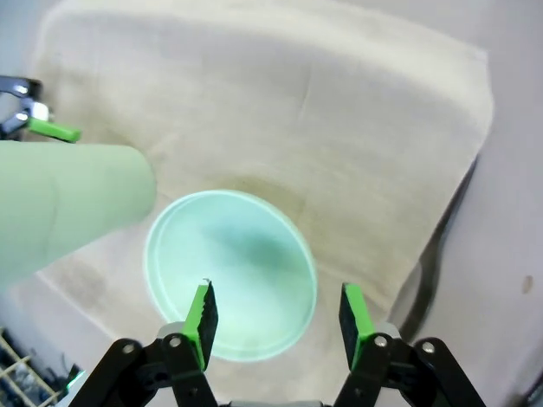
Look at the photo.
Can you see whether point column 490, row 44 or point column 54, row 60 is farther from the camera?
point column 54, row 60

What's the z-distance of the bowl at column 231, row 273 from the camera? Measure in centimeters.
21.6

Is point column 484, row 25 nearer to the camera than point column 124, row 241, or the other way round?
point column 484, row 25

